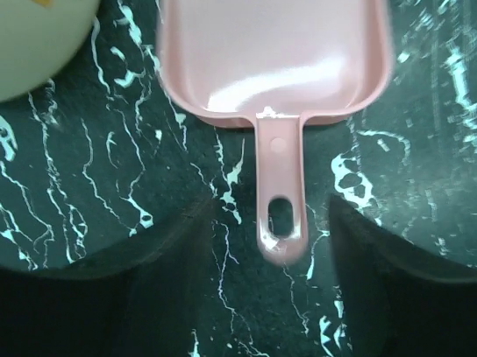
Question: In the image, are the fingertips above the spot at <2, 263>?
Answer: Yes.

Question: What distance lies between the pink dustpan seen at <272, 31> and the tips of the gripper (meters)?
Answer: 0.149 m.

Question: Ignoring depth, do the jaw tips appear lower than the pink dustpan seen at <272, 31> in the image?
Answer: Yes.

